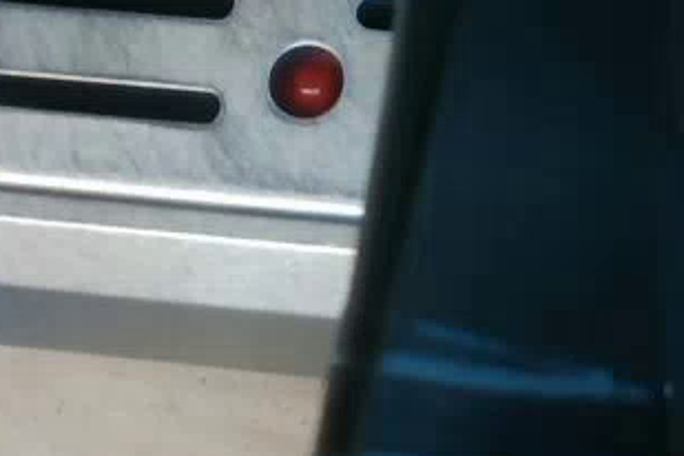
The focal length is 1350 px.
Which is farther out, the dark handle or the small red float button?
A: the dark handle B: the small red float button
B
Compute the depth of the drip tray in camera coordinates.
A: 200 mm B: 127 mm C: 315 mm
A
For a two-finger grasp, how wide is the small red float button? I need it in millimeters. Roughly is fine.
11 mm.
